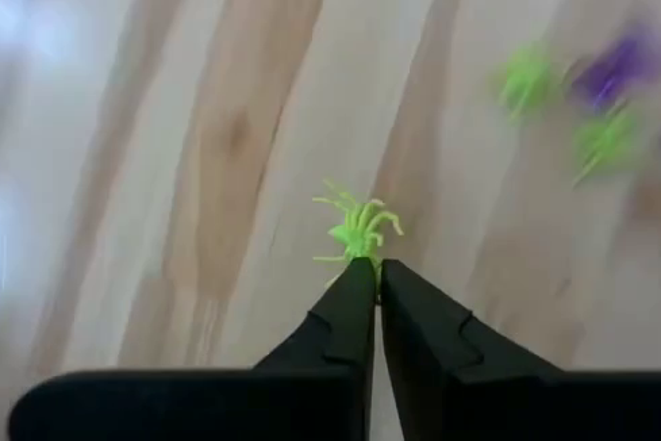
Query: is the lime-green spider at <606, 135> thinner than 3.6 cm across
Result: Yes
Query: What's the z-distance of the green spider at <356, 233> from the camera? Roughly is fine. Answer in a sentence.
Result: Looking through the camera, the green spider at <356, 233> is about 17 cm away.
Query: What is the depth value of the lime-green spider at <606, 135>? Roughly is fine. Answer in a sentence.
Result: Measured from the camera, the lime-green spider at <606, 135> is 16 cm away.
Query: Tell me the distance between the green spider at <356, 233> and the lime-green spider at <606, 135>. Roughly is fine. Answer in a sentence.
Result: The Euclidean distance from the green spider at <356, 233> to the lime-green spider at <606, 135> measures 10 cm.
